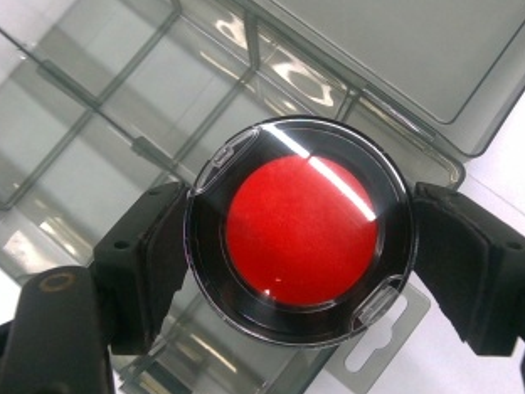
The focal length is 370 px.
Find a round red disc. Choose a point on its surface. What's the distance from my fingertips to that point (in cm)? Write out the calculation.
Where the fingertips would meet: at (299, 219), depth ~ 11.2 cm
Round red disc: at (302, 224), depth ~ 8.4 cm
Ahead = object depth - fingertip depth = 8.4 - 11.2 = -2.8 cm
Right of the fingertips ~ -0.2 cm
Down from the fingertips ~ 0.0 cm
Total distance = sqrt(ahead**2 + right**2 + down**2) = sqrt((-2.8)**2 + (-0.2)**2 + 0.0**2) = 2.8 cm
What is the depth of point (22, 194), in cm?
17.0
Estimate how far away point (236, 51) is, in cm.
17.4
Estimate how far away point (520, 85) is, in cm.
17.0
